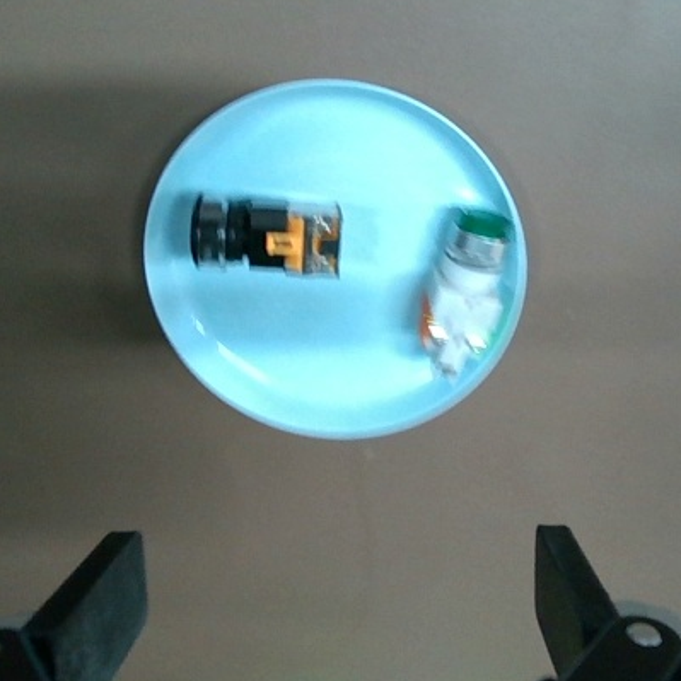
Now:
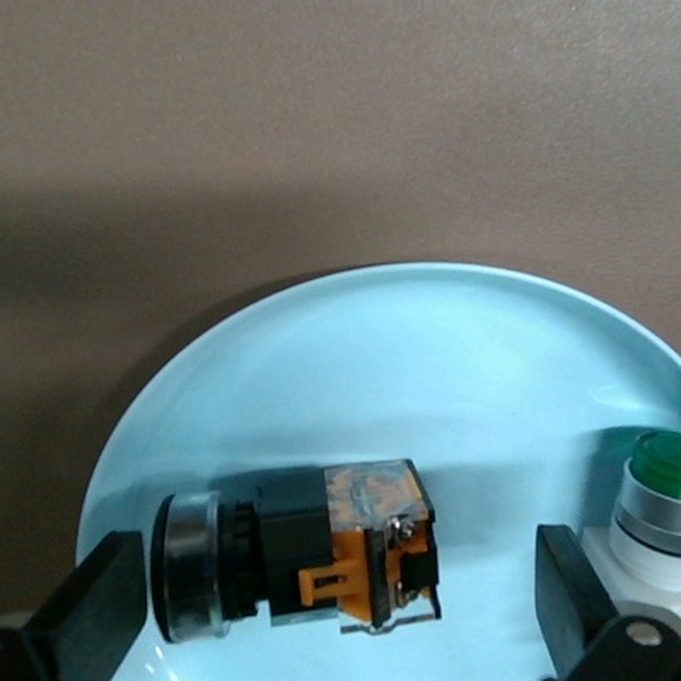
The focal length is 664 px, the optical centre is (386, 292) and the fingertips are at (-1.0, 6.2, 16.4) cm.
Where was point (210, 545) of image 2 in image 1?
[223, 219]
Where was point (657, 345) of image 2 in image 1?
[481, 156]
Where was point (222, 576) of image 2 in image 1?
[227, 236]
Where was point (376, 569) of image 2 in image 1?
[307, 242]
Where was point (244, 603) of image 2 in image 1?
[237, 253]
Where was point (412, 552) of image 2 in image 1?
[328, 240]
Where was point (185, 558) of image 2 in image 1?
[209, 221]
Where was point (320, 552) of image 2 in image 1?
[279, 227]
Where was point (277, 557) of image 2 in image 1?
[257, 226]
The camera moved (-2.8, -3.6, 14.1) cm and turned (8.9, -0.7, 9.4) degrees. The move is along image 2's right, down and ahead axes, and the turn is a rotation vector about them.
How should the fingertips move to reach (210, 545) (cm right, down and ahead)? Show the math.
Match in image 1: (223, 219)
Lens distortion: small
With the camera's turn undone = (223, 219) rotated by (-8.9, 0.7, -9.4) degrees = (231, 349)
Disparity in y = 349 - 545 = -196 px
Pixels from centre = 349 - 292 = 57 px
Depth = (focal length * move down - pixels from centre * move ahead) / disparity = (664 * (-3.6) - 57 * 14.1) / (-196) = (-2390.4 - 803.7) / (-196) = -3194.1 / (-196) = 16.3 cm
Right of the camera = (x - centre x) * depth / focal length = (210 - 386) * 16.3 / 664 = -4.3 cm
Down from the camera = (y - centre y) * depth / focal length = (545 - 292) * 16.3 / 664 = 6.2 cm
From the fingertips = (right, down, depth) - fingertips = (-4.3, 6.2, 16.3) - (-1.0, 6.2, 16.4) = (-3.3, 0.0, -0.1) cm
Would closing now pinch that exact spot? maybe
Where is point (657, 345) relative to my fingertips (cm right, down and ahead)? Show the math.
Match in image 1: (481, 156)
Lens distortion: small
With the camera's turn undone = (481, 156) rotated by (-8.9, 0.7, -9.4) degrees = (472, 246)
Disparity in x = 472 - 657 = -185 px
Pixels from centre = 472 - 386 = 86 px
Depth = (focal length * move right - pixels from centre * move ahead) / disparity = (664 * (-2.8) - 86 * 14.1) / (-185) = (-1859.2 - 1212.6) / (-185) = -3071.8 / (-185) = 16.6 cm
Right of the camera = (x - centre x) * depth / focal length = (657 - 386) * 16.6 / 664 = 6.8 cm
Down from the camera = (y - centre y) * depth / focal length = (345 - 292) * 16.6 / 664 = 1.3 cm
From the fingertips = (right, down, depth) - fingertips = (6.8, 1.3, 16.6) - (-1.0, 6.2, 16.4) = (7.8, -4.9, 0.2) cm
Would closing now pinch that exact spot? no
